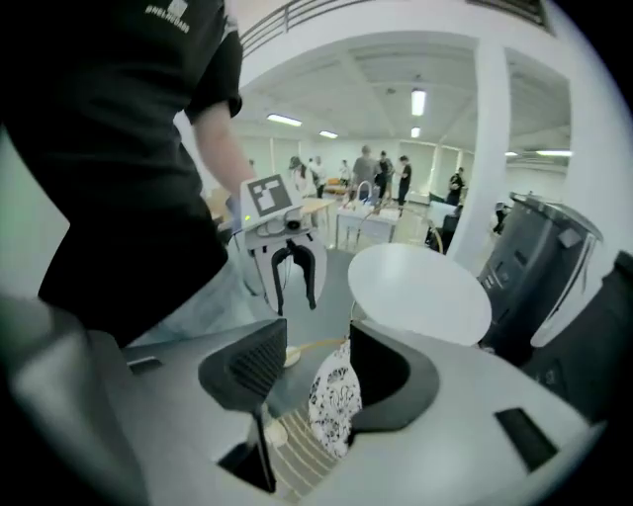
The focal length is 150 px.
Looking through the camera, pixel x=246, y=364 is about 2.4 inches away.
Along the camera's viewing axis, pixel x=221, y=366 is 1.8 inches out.
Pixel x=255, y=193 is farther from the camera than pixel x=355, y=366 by 3.7 inches.
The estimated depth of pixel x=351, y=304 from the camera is 46.2 inches.
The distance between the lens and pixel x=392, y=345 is 2.5 inches.
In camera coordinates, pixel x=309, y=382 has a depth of 26.6 inches.
